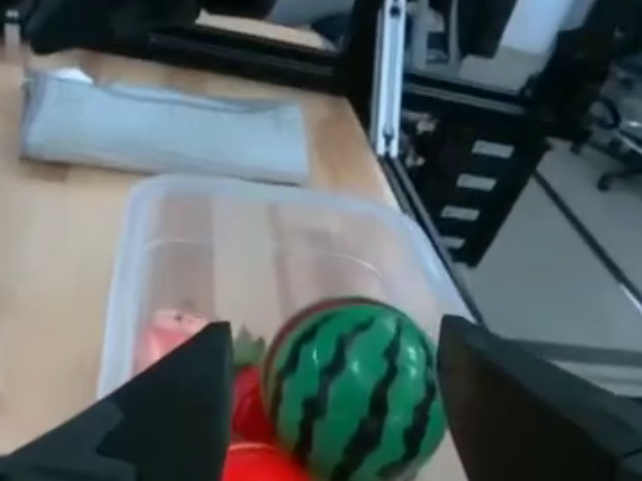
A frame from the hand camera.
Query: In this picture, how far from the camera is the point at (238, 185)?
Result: 23.5 cm
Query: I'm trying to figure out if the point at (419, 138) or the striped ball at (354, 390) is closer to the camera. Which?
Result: the striped ball at (354, 390)
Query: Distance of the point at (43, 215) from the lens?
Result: 31.4 cm
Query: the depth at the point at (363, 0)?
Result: 53.4 cm
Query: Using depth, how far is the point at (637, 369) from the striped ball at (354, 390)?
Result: 170.7 cm
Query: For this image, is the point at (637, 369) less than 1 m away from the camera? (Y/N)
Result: N
